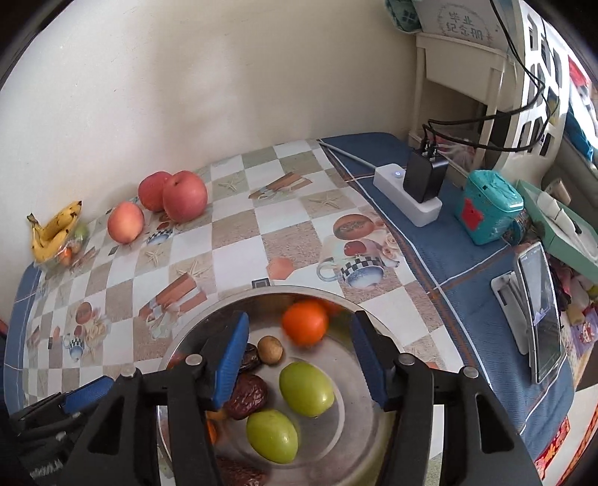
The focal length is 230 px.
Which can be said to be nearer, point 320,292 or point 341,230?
point 320,292

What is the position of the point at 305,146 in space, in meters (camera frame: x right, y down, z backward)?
(0.016, -0.218, -0.418)

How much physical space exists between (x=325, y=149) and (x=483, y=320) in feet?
1.321

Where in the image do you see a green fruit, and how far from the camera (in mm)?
[307, 389], 159 mm

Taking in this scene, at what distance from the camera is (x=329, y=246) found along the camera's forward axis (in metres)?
0.274

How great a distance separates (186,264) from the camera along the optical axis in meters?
0.279

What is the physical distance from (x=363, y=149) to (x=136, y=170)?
0.496m

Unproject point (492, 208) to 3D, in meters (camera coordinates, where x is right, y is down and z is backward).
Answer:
(0.251, -0.063, -0.212)

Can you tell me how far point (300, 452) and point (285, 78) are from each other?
0.562 meters

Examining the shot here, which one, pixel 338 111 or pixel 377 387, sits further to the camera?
pixel 338 111

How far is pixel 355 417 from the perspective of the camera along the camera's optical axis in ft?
0.543

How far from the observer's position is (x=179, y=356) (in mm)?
189

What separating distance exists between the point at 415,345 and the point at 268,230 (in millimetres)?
222

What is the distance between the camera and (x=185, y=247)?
0.982ft

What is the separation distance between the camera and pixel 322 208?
0.310 meters

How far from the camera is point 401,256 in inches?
10.09

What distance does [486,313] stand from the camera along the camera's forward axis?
0.202 m

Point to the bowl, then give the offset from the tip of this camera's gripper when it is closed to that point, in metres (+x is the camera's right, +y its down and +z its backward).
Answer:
(359, 441), offset (0.053, 0.128, -0.021)

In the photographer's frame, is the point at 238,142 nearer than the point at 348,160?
No
